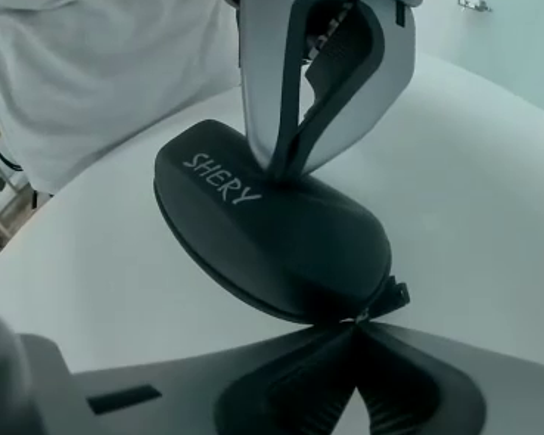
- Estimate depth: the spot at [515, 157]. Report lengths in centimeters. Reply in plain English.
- The camera sees the spot at [515, 157] at a depth of 17.2 cm.
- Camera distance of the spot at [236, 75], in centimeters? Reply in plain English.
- In this image, the depth of the spot at [236, 75] is roughly 36.9 cm.
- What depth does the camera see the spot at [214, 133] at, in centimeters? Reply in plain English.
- In this image, the depth of the spot at [214, 133] is roughly 14.1 cm.
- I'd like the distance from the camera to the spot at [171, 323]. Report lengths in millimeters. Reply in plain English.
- From where the picture was taken, the spot at [171, 323] is about 164 mm away.
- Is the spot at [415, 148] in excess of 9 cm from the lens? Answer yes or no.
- Yes
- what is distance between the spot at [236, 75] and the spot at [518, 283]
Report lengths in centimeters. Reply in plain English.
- The distance separating the spot at [236, 75] and the spot at [518, 283] is roughly 48.2 cm.
